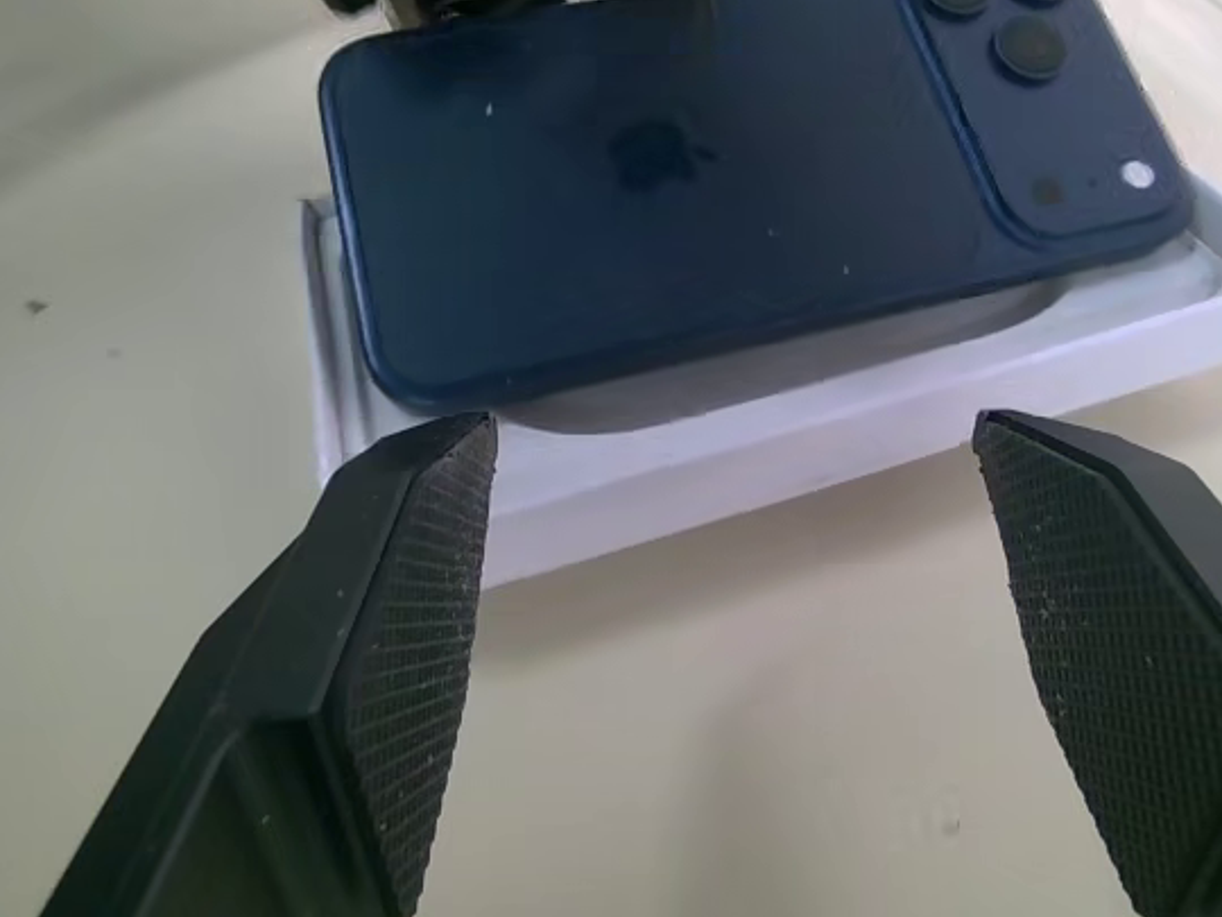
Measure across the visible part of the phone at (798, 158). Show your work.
Physical span ≈ 14.7 cm
Opposite edges: (344, 237), (1145, 99)
Span in the image = √((1145 − 344)² + (237 − 99)²) = 813 px
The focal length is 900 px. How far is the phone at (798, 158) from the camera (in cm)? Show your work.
Depth = focal length × physical span ÷ span in the image = 900 × 14.7 ÷ 813 = 16.3 cm
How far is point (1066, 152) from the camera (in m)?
0.16
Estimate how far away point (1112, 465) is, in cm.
7.7
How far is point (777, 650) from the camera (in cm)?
15.4
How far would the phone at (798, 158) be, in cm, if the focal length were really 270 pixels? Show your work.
Depth = focal length × physical span ÷ span in the image = 270 × 14.7 ÷ 813 = 4.9 cm
